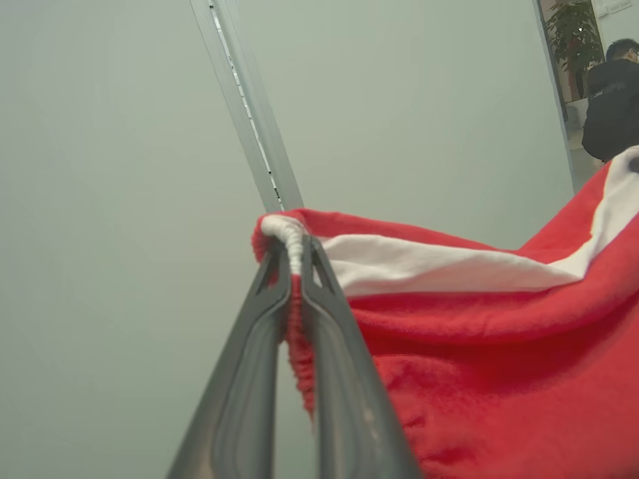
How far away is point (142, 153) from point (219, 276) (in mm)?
225

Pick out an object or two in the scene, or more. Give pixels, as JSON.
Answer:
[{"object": "airborne red garment", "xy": [524, 360]}]

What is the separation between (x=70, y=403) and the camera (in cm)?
42.8

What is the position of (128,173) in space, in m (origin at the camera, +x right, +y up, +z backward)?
(-0.282, 0.099, -0.448)

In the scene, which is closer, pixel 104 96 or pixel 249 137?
pixel 104 96

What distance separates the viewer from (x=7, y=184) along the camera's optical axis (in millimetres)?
379

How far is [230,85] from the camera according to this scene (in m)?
0.501

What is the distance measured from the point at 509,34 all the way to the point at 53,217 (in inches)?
37.50

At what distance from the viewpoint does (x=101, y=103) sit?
422 mm

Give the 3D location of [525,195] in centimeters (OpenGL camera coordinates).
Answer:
(51.2, 11.0, -84.8)

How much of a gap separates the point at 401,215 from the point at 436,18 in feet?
1.335

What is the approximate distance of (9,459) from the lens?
391 mm

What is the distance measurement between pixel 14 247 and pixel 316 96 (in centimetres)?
53.3

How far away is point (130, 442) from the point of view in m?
0.467

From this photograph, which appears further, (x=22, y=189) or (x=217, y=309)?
(x=217, y=309)

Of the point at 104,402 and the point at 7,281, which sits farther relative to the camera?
the point at 104,402

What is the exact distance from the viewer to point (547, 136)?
796mm

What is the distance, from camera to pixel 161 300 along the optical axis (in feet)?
1.587
